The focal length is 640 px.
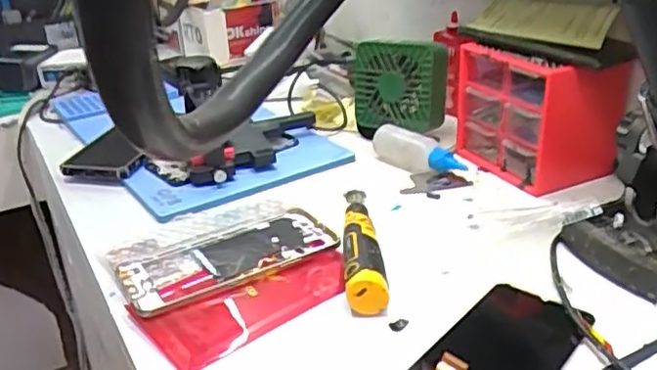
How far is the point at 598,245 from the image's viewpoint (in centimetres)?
47.1

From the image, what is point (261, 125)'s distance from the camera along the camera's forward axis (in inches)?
27.31

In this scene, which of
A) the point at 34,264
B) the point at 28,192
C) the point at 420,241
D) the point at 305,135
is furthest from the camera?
the point at 34,264

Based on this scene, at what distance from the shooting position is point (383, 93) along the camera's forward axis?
70.3 cm

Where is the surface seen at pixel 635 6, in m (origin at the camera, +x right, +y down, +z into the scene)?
(0.184, -0.107, 0.384)

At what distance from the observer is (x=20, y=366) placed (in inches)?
53.66

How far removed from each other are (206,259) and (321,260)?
0.090 meters

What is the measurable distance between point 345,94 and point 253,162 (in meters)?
0.266

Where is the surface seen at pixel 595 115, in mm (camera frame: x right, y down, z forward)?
(245, -64, 584)

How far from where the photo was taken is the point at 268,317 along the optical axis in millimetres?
442

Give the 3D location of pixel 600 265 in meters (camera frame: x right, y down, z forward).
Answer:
(0.202, 0.060, 0.473)

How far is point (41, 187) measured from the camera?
2.663 ft

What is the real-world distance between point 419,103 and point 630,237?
0.271 metres

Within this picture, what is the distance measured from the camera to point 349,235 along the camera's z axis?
1.639ft

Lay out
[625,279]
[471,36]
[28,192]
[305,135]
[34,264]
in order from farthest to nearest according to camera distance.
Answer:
[34,264] > [28,192] > [305,135] > [471,36] > [625,279]

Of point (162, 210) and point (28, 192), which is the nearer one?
point (162, 210)

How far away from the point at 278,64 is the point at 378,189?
309mm

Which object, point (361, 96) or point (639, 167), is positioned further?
point (361, 96)

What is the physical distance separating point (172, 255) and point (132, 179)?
0.515 feet

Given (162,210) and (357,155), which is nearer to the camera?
(162,210)

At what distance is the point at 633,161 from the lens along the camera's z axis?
0.497 m

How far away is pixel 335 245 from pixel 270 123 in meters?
0.237

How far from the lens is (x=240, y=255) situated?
19.99 inches
